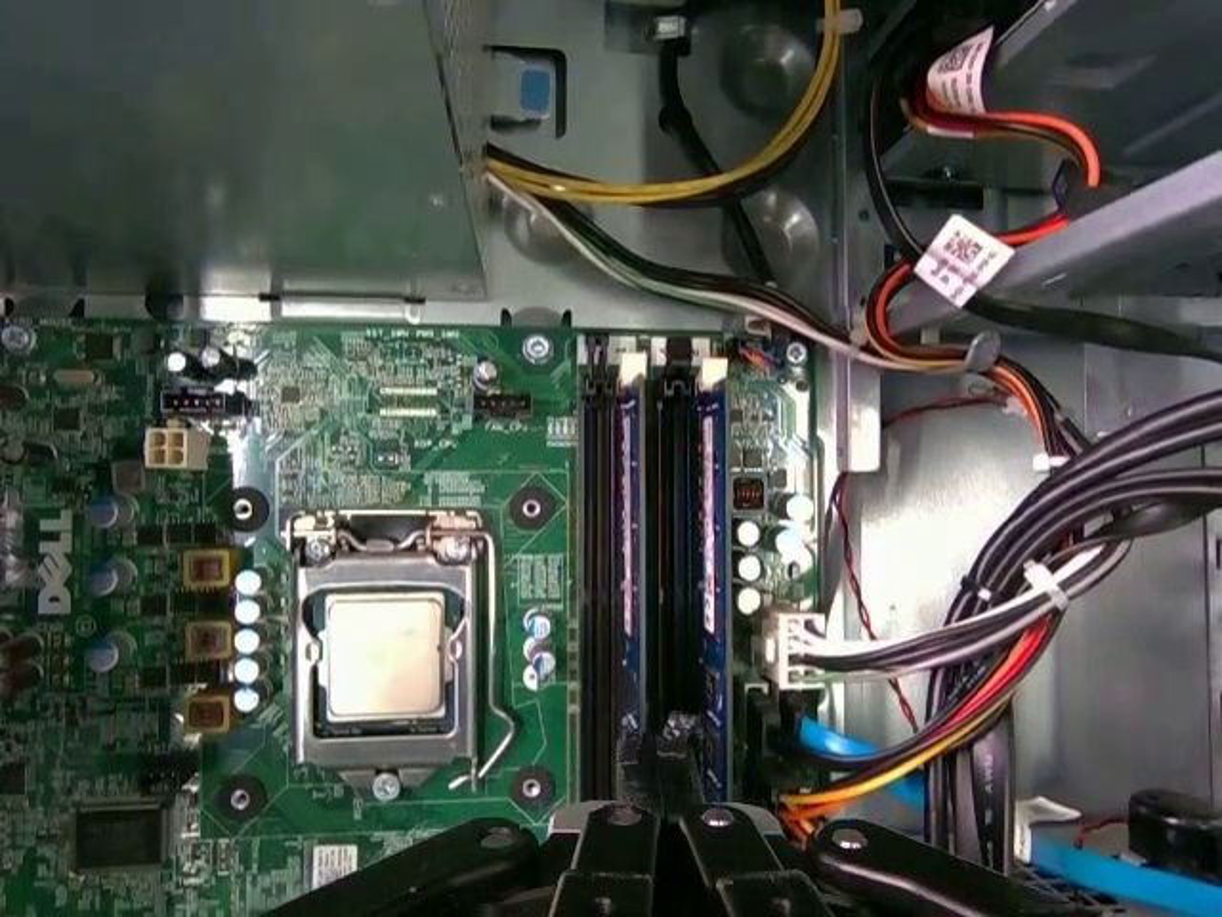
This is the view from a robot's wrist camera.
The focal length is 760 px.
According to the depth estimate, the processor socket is 19.4 centimetres from the camera.
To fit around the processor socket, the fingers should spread 3.1 centimetres.
